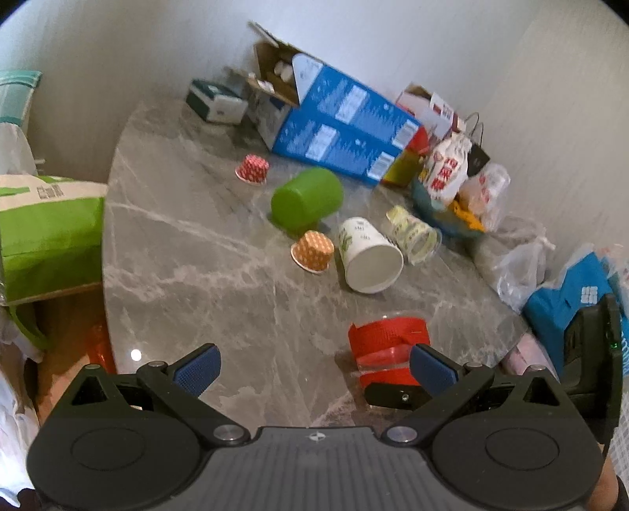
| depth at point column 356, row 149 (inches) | 23.9 |
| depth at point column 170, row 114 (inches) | 18.7 |
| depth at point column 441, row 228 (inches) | 26.7 |
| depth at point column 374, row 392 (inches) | 7.6 |
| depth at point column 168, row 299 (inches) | 8.7 |
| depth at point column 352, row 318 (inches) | 12.4 |
